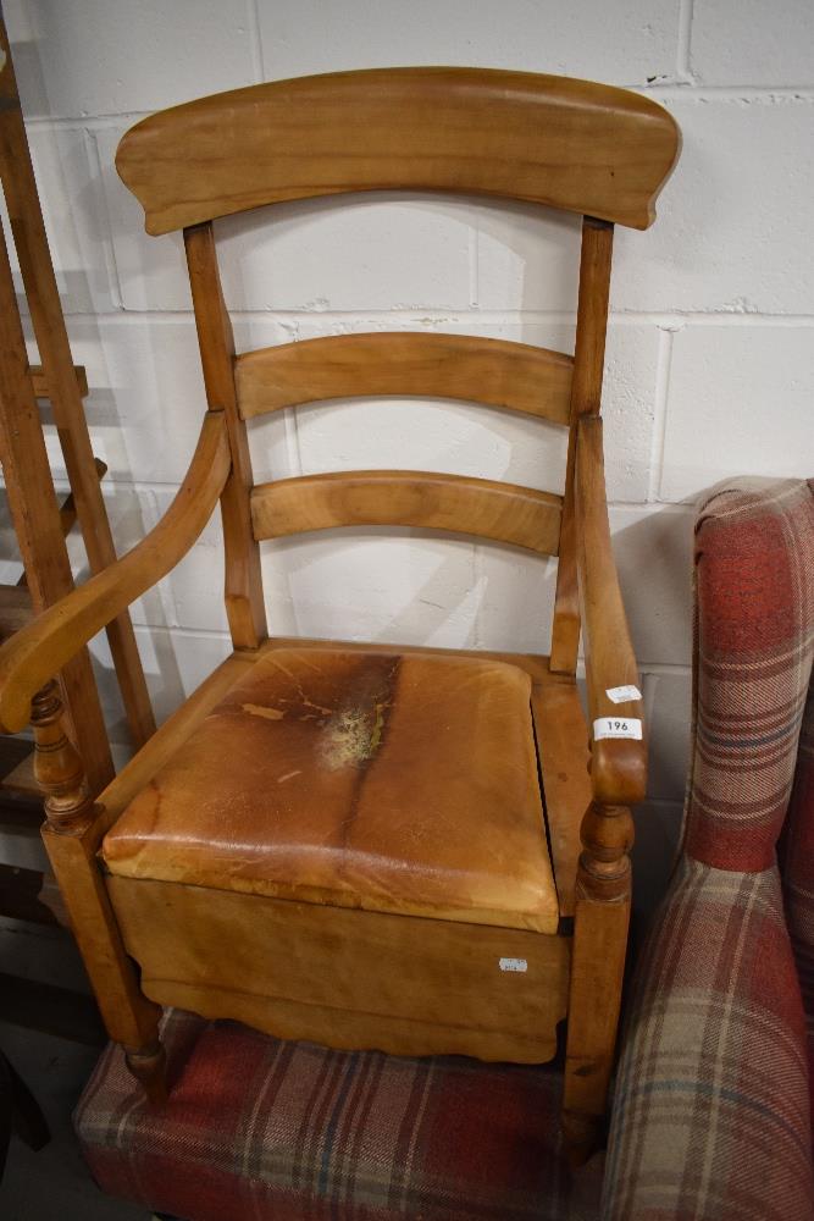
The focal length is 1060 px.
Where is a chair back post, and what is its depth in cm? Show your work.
Pixel: (580, 407)
Edges: (558, 670), (598, 220)
Size in pixels = √((598 - 558)² + (670 - 220)²) = 452 px
Actual size ≈ 49.9 cm
Depth = focal length · actual size / size in pixels = 1060 · 49.9 / 452 = 117.0 cm
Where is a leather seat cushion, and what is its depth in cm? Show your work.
Pixel: (358, 791)
Edges: (138, 795), (537, 788)
Size in pixels = √((537 - 138)² + (795 - 788)²) = 399 px
Actual size ≈ 38.8 cm
Depth = focal length · actual size / size in pixels = 1060 · 38.8 / 399 = 103.1 cm
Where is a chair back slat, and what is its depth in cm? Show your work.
Pixel: (404, 145)
Edges: (121, 150), (677, 136)
Size in pixels = √((677 - 121)² + (150 - 136)²) = 556 px
Actual size ≈ 57.9 cm
Depth = focal length · actual size / size in pixels = 1060 · 57.9 / 556 = 110.4 cm
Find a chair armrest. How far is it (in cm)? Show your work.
Pixel: (604, 631)
Edges: (586, 415), (623, 804)
Size in pixels = √((623 - 586)² + (804 - 415)²) = 391 px
Actual size ≈ 33.7 cm
Depth = focal length · actual size / size in pixels = 1060 · 33.7 / 391 = 91.4 cm
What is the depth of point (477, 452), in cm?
133.8
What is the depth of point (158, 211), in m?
1.179
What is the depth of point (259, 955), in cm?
104.3
